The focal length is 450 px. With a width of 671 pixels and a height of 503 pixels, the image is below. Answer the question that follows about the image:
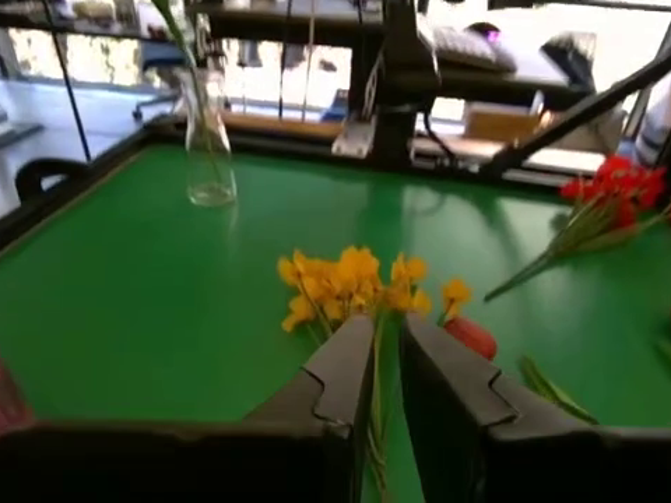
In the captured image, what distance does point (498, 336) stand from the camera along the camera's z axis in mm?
384

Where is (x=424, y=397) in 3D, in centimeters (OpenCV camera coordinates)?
(1.5, 2.4, 7.5)

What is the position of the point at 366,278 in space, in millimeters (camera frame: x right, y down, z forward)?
(25, 21, 355)

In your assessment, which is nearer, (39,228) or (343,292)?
(343,292)

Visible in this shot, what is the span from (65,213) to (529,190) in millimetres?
575

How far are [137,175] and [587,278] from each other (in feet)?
1.77

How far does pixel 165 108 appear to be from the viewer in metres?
3.02

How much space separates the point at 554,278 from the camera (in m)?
0.46

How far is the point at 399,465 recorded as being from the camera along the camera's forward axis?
280 millimetres

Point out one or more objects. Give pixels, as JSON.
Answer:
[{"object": "thin green stem", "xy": [376, 407]}]

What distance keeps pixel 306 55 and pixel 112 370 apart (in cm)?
76.8

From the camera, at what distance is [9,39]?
317.2cm

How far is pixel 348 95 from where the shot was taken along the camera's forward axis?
929 millimetres

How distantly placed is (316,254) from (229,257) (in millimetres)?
87

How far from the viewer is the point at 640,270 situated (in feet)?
1.57

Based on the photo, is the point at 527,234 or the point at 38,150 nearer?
the point at 527,234

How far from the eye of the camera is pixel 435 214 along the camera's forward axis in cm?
54.7

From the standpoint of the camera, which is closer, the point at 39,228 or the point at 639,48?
the point at 39,228
